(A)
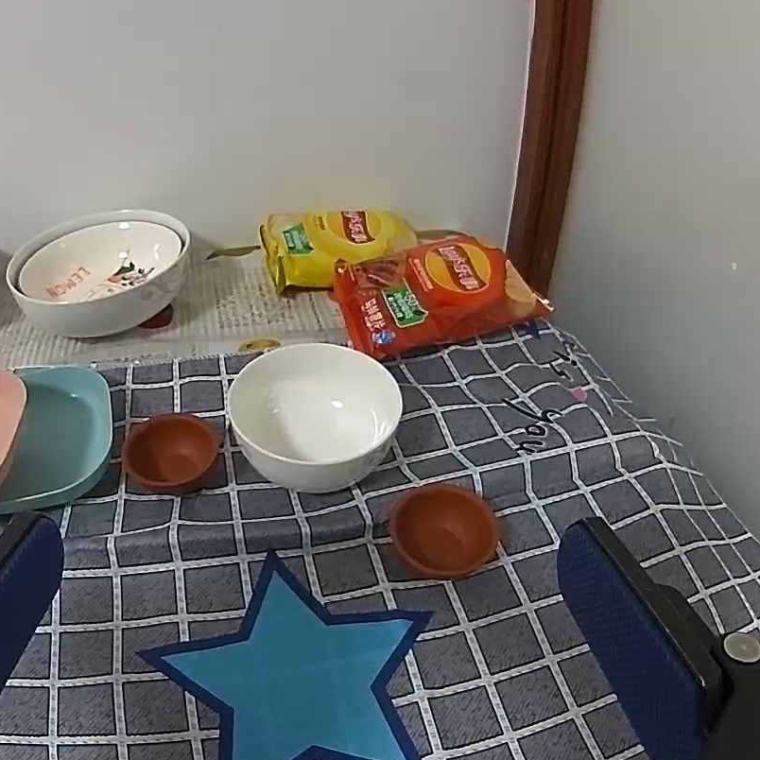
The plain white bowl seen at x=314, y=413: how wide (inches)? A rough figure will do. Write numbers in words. Five inches
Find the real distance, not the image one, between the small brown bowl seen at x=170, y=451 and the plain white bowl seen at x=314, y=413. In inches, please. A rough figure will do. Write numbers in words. Four inches
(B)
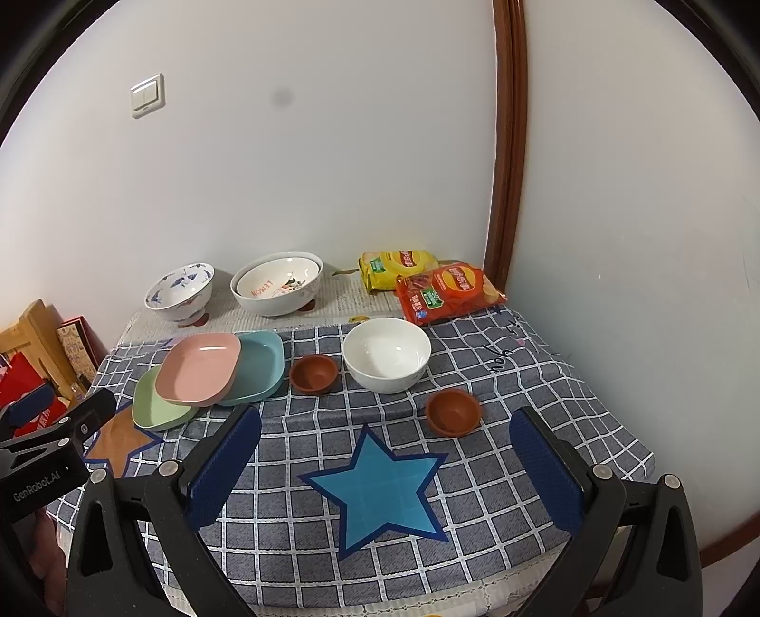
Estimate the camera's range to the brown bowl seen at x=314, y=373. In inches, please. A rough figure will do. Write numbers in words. Seventeen inches
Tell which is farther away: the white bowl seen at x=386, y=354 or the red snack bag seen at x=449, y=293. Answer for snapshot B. The red snack bag
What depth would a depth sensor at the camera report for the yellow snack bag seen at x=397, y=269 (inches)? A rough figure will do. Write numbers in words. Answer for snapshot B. Twenty-three inches
